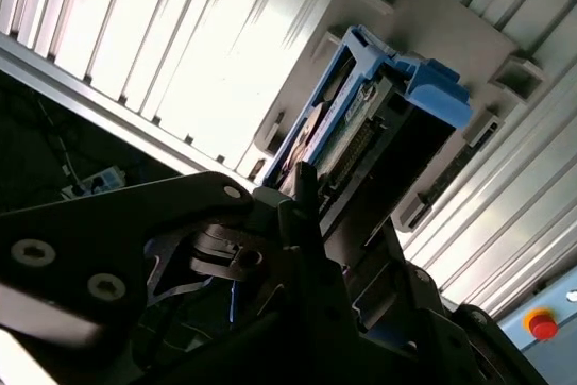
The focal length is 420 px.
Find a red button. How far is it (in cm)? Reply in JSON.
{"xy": [544, 328], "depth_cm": 48.9}
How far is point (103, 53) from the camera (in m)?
0.420
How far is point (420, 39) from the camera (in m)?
0.391
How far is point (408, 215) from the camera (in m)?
0.459
